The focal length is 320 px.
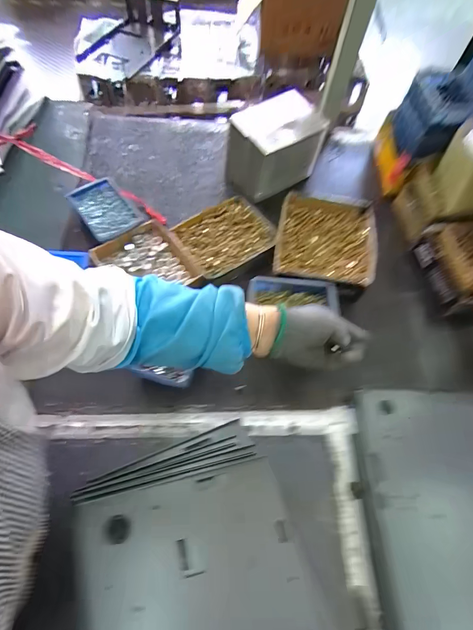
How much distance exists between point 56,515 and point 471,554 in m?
0.60

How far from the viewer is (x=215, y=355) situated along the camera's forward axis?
15.53 inches

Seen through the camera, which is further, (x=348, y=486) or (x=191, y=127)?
(x=191, y=127)

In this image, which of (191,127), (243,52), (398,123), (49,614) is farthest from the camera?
(243,52)

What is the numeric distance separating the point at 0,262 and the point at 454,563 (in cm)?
62.1

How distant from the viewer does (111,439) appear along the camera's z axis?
1.516ft

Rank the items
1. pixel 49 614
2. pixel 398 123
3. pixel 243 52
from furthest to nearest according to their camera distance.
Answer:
1. pixel 243 52
2. pixel 398 123
3. pixel 49 614

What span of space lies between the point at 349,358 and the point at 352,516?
0.23m

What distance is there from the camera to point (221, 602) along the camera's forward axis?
412mm

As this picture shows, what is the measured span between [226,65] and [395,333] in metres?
1.15

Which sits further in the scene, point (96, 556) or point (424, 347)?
point (424, 347)

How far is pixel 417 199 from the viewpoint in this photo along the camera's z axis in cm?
74.0

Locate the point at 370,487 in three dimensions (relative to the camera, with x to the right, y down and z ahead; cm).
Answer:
(19.4, 25.5, 44.5)

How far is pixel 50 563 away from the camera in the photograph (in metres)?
0.42

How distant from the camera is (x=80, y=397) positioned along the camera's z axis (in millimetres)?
489

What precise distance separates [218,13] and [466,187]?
1179 millimetres

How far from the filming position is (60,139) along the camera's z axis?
834 millimetres

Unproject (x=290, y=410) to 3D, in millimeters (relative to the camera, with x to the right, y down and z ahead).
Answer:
(88, 163, 514)

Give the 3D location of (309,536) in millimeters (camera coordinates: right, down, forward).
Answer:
(106, 325, 428)

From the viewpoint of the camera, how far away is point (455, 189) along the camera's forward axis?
0.64 metres

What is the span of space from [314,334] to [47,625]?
552 millimetres

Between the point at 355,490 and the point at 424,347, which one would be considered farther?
the point at 424,347

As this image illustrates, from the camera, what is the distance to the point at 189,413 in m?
0.49
